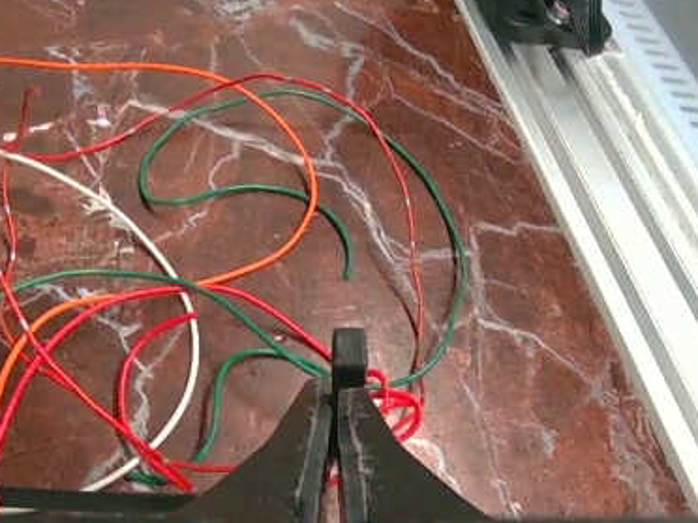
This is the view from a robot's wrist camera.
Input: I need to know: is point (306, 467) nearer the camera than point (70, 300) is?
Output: Yep
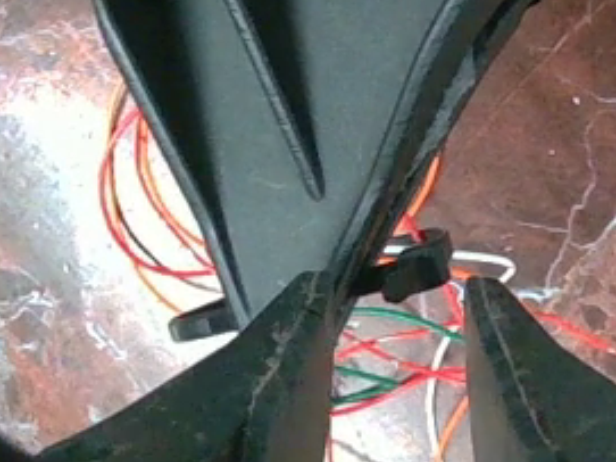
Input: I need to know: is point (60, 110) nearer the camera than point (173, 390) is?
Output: Nope
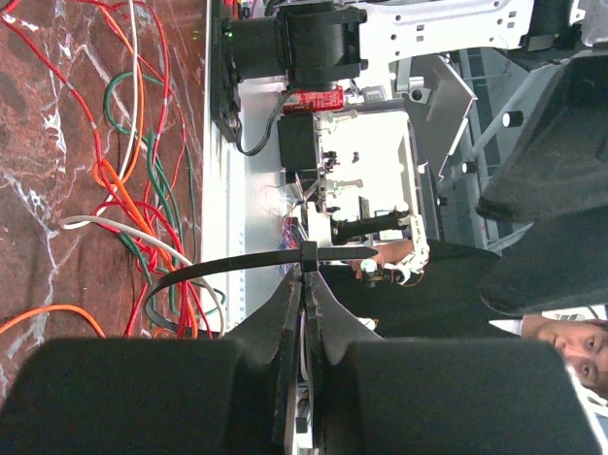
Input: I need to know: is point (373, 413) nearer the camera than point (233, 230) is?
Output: Yep
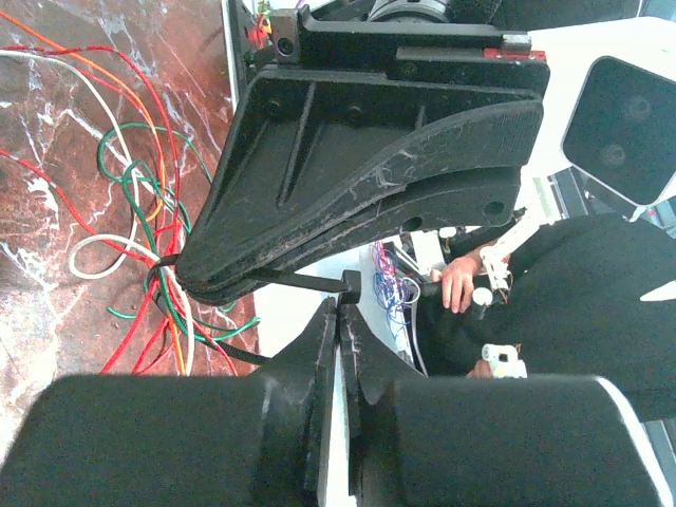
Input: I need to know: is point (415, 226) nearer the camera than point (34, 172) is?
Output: Yep
